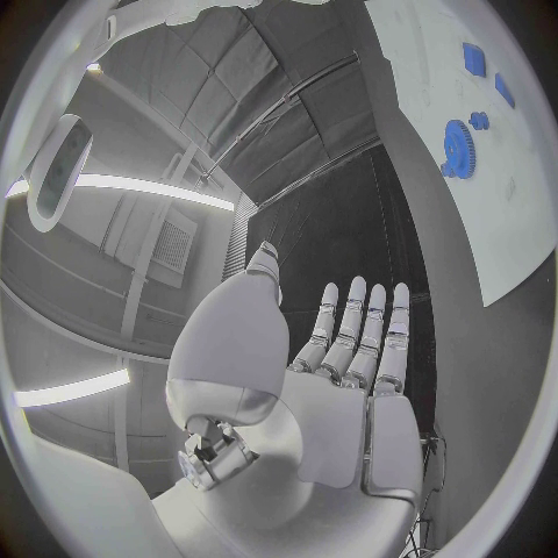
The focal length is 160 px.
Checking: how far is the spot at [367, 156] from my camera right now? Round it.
I'd estimate 83 cm.
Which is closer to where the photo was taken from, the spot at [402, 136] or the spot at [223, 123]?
The spot at [402, 136] is closer.
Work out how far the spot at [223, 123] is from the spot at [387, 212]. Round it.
My estimate is 118 cm.
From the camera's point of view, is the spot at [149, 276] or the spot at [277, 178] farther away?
Probably the spot at [149, 276].
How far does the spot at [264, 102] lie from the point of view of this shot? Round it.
Estimated at 77 cm.
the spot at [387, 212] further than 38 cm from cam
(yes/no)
yes
